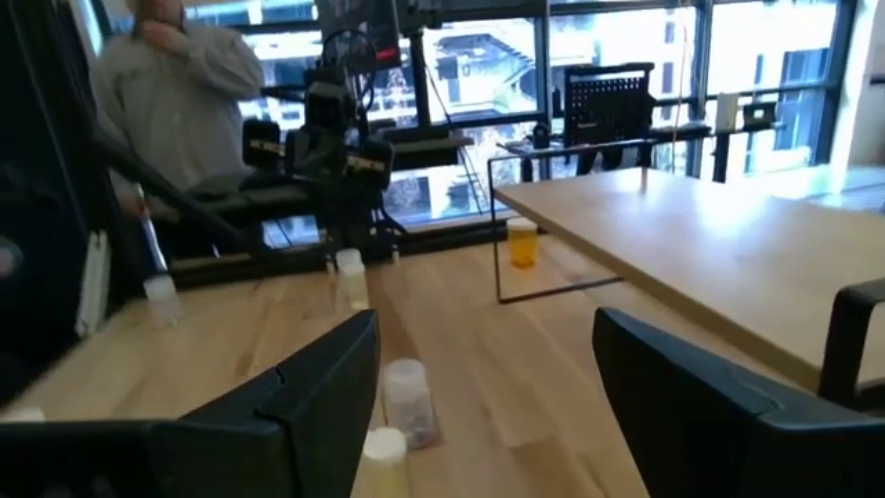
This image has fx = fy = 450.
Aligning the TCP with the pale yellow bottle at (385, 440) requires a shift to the left.
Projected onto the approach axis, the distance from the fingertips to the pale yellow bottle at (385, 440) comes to 4.4 inches.
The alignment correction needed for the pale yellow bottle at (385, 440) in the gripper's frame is 2.0 inches to the left and 5.5 inches down.
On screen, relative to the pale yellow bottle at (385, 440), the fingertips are higher.
